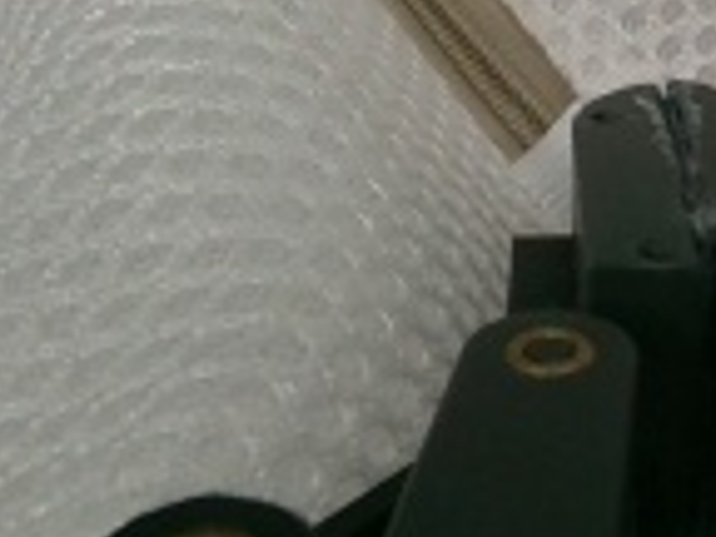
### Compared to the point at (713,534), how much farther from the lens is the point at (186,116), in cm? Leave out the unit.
2.4

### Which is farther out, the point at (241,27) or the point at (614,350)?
point at (241,27)

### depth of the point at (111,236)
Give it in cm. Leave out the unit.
10.0

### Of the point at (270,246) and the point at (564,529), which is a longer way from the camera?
point at (270,246)

